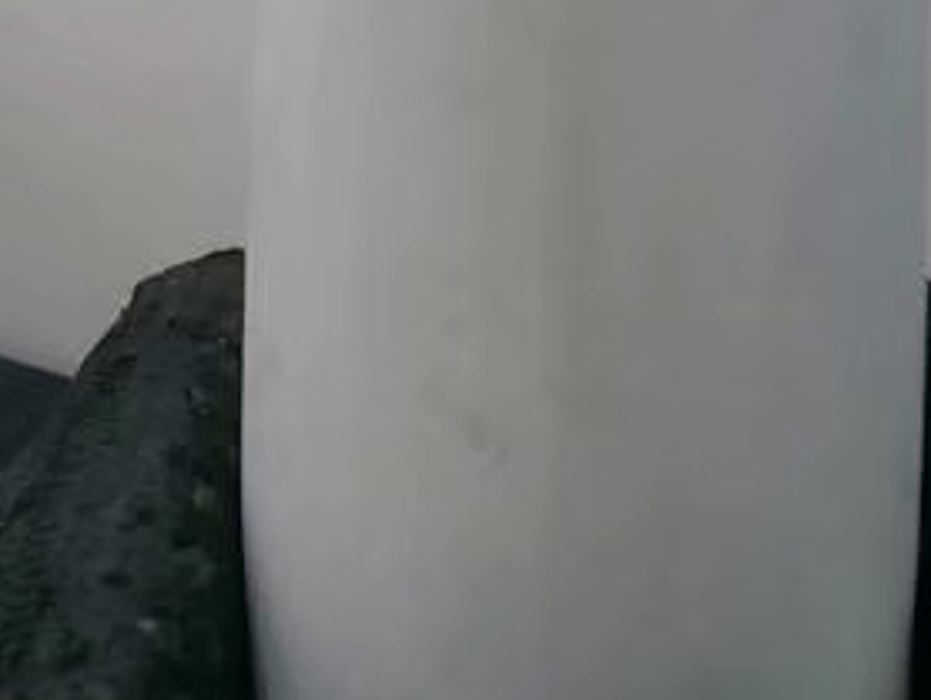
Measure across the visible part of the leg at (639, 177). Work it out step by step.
Real span ~ 3.1 cm
Opposite edges: (254, 169), (927, 184)
Apparent span = sqrt((927 - 254)**2 + (184 - 169)**2) = 673 px
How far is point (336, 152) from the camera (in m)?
0.060
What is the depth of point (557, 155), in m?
0.057
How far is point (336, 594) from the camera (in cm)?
6.1
